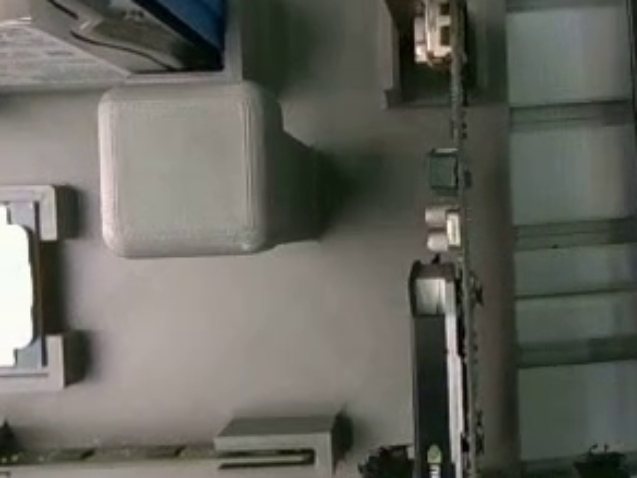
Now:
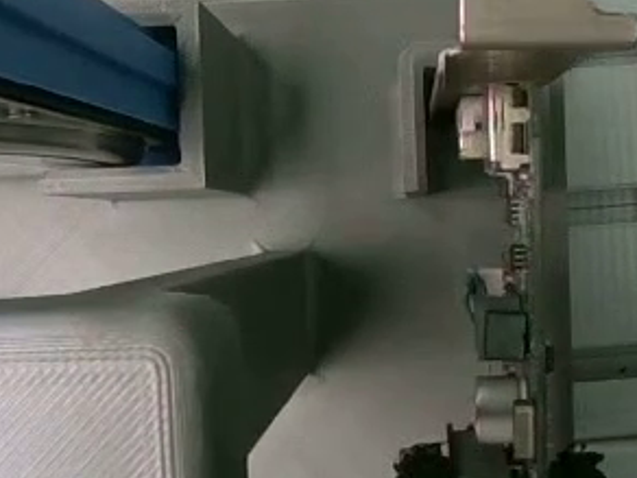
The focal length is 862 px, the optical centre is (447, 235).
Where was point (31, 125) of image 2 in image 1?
[136, 26]
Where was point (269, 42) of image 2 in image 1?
out of view
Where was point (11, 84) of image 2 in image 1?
out of view
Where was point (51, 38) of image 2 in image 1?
out of view
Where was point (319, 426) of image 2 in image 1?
[322, 281]
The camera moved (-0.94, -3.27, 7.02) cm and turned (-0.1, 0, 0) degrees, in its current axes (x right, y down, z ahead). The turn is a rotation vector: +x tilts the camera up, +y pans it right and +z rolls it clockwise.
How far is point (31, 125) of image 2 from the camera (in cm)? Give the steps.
Match in image 1: (136, 26)
Lens distortion: small
Without the rotation = (136, 26) rotated by (0.1, 0, 0) degrees = (136, 24)
Parallax in x = 136 - 31 = 105 px
Pixels from centre = 136 - 447 = -311 px
Depth = (focal length * move right - pixels from centre * move ahead) / parallax = (862 * (-0.94) - (-311) * 7.02) / 105 = (-810.28 - (-2183.22)) / 105 = 1372.94 / 105 = 13.1 cm
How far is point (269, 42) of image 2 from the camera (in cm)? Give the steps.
Match in image 1: out of view, so can't triangulate
Estimated depth: about 21.1 cm
